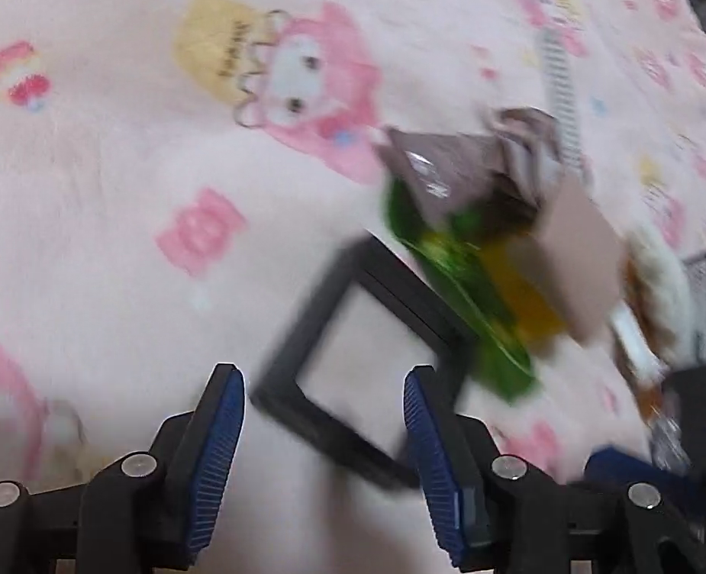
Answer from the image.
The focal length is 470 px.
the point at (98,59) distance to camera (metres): 0.13
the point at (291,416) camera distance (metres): 0.13
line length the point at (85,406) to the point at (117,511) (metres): 0.05
